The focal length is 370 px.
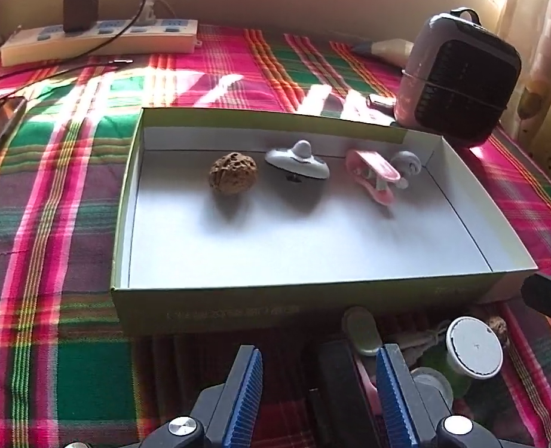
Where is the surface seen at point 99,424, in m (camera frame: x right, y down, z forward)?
(-0.076, 0.080, 0.124)

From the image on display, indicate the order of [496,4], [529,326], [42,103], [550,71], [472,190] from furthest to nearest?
[496,4], [550,71], [42,103], [472,190], [529,326]

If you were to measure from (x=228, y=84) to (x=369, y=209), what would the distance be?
194mm

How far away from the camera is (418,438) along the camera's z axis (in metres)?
0.067

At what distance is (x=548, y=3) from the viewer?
1.262 ft

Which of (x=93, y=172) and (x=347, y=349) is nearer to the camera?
(x=347, y=349)

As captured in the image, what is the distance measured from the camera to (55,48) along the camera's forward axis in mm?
346

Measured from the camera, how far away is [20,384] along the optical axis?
0.411 feet

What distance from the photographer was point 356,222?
0.777ft

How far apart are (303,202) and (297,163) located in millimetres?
26

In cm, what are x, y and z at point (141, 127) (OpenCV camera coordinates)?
(-8.9, -6.5, 22.8)

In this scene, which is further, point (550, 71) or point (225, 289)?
point (550, 71)

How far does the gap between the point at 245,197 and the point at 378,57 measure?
0.418 meters

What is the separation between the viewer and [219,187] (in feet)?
0.718

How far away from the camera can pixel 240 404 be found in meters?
0.086

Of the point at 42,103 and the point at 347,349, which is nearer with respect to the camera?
the point at 347,349

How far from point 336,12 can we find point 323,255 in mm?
514

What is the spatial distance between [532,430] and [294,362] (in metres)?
0.147

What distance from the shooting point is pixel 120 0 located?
0.461 meters

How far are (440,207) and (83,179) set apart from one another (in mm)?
263

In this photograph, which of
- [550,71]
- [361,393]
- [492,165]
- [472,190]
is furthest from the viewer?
[550,71]

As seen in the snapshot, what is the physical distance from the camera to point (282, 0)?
0.522 metres

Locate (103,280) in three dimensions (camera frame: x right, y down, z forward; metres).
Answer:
(-0.089, 0.027, 0.172)
